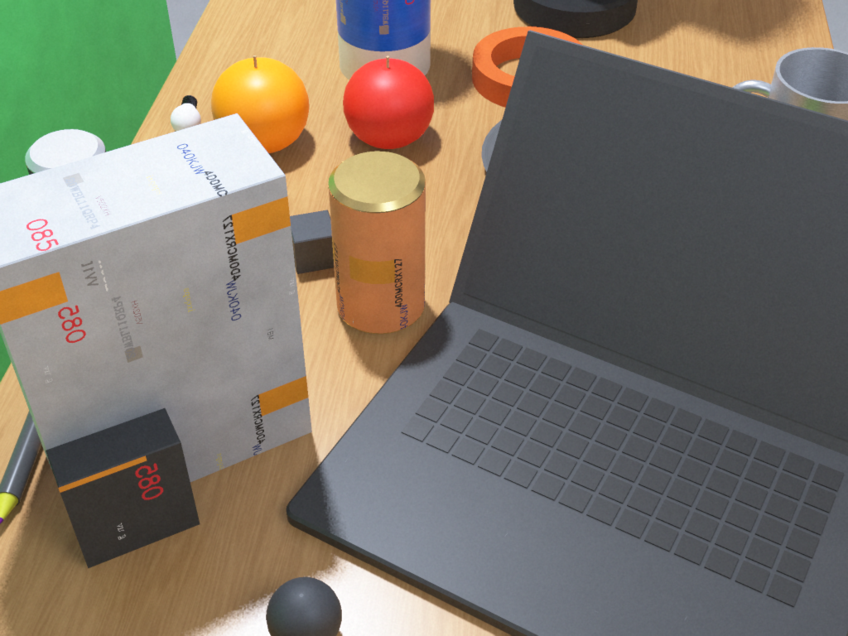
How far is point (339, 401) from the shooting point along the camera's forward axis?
30.47 inches

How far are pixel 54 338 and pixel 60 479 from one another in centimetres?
8.5

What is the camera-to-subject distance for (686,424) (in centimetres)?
74.3

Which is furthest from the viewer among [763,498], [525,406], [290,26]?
[290,26]

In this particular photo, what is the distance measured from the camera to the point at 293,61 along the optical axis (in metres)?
1.087

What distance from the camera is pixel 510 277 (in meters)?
0.806

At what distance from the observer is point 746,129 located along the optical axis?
72.4cm

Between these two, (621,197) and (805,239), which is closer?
(805,239)

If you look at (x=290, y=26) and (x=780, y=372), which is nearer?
(x=780, y=372)

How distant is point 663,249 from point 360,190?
0.684 ft

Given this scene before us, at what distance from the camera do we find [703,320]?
753 millimetres

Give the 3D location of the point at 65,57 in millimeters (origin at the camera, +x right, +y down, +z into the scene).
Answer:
(-441, -320, 1375)

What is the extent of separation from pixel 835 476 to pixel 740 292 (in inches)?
5.19

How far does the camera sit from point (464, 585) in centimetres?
65.6

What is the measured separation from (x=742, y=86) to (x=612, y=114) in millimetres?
183

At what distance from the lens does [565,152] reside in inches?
30.58

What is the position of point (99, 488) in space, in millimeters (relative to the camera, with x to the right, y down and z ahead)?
(-184, 97, 636)
